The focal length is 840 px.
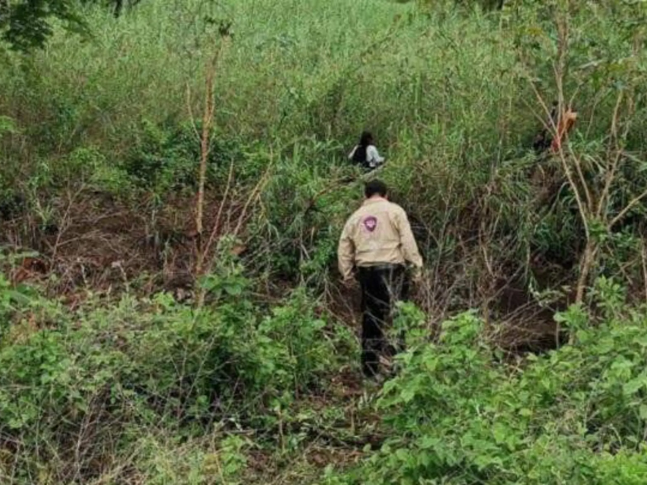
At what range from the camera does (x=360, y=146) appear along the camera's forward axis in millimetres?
7893

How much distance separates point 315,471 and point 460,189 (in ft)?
11.4

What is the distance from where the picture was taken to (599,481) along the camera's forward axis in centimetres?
327

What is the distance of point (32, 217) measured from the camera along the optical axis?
23.1ft

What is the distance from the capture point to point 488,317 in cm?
604

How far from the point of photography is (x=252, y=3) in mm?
12342

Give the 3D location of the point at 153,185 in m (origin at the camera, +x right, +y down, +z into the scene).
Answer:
(-1.55, -0.52, 7.64)

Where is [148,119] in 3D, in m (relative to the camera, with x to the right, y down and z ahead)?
(-1.71, -1.20, 8.18)

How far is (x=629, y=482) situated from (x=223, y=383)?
7.84ft

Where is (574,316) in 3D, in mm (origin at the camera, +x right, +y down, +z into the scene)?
(1355, 401, 4593)

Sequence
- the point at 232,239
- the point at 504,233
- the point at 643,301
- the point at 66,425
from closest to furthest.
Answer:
the point at 66,425 → the point at 232,239 → the point at 643,301 → the point at 504,233

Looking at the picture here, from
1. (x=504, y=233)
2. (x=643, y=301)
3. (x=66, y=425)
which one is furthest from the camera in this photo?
(x=504, y=233)

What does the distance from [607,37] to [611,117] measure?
1.05 m

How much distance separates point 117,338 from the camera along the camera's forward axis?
15.3ft

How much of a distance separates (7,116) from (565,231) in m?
5.17

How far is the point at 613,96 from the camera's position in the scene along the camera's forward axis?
789cm

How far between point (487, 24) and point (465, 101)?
1.40m

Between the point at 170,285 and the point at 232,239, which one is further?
the point at 170,285

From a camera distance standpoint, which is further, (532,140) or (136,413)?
(532,140)

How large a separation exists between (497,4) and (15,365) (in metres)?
7.57

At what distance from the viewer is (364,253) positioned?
18.9 feet

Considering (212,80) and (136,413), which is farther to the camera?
(212,80)

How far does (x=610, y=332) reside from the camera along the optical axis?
4.54 meters
